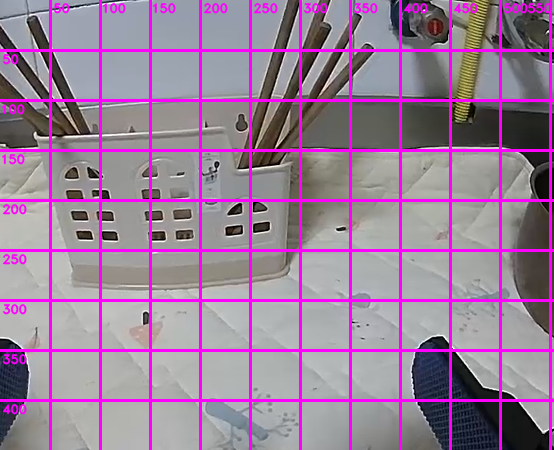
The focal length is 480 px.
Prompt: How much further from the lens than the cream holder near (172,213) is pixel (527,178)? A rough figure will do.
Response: 124 millimeters

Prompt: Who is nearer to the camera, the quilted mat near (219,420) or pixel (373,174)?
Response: The quilted mat near (219,420)

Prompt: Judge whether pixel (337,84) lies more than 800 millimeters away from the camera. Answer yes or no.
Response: No

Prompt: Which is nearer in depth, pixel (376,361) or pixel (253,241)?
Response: Pixel (376,361)

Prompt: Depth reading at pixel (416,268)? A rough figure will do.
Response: 425 millimeters

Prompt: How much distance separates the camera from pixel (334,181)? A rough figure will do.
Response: 484 millimeters

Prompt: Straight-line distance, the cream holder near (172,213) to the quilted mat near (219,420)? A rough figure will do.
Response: 164 millimeters

